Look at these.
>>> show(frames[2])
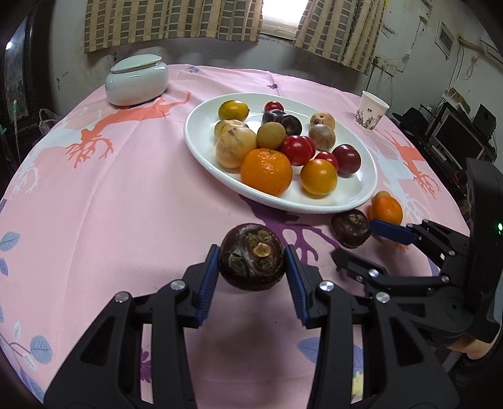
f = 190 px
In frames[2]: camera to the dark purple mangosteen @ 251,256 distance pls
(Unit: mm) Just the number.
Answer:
104
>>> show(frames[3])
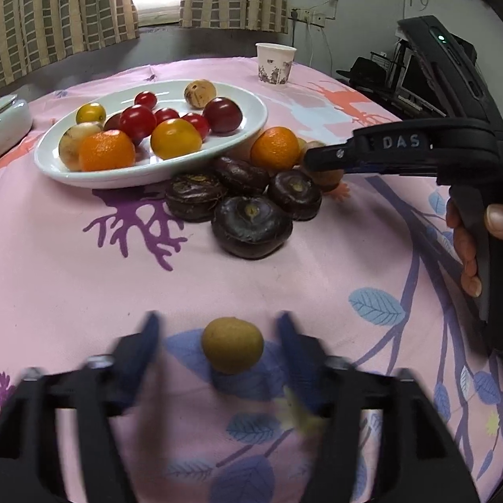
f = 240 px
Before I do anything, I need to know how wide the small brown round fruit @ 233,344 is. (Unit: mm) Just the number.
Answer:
26
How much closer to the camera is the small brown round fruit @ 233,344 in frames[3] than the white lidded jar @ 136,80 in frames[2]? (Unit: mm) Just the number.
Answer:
158
